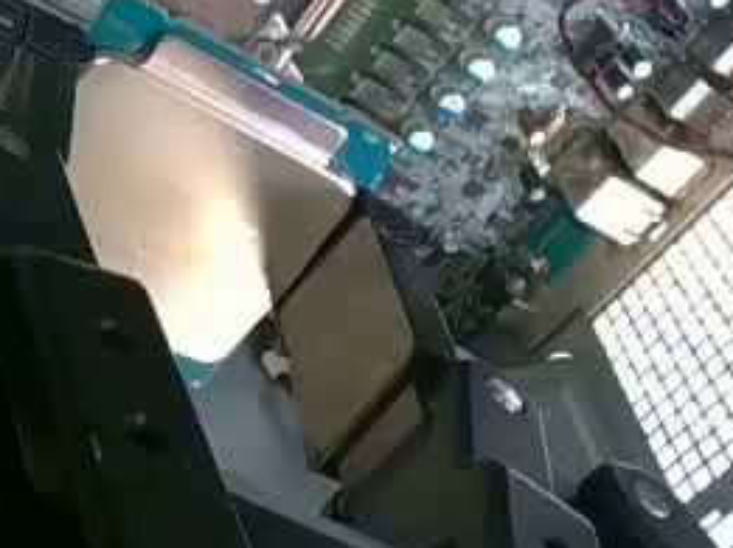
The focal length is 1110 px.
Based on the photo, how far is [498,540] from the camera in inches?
3.75

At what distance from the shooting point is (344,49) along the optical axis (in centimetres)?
33.6

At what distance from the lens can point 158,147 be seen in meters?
0.141

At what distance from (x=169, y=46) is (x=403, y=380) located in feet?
0.166

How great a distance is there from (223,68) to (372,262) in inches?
1.24

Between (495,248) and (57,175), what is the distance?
0.973 feet

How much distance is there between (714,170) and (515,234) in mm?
69

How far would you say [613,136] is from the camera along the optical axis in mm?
362

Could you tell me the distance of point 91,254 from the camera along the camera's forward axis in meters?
0.097

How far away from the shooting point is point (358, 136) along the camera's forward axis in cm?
15.1

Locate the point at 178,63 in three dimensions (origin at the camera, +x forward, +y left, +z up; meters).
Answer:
(0.138, 0.024, 0.027)

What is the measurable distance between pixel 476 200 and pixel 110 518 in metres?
0.316

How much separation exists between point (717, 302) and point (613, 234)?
0.041m

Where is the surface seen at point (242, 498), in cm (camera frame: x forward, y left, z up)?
(8.6, 1.0, -1.7)

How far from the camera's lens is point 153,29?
0.458 ft

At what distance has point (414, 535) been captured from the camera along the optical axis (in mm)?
108

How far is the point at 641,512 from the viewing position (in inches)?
4.65

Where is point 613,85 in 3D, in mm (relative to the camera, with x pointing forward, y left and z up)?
(352, -73, 58)
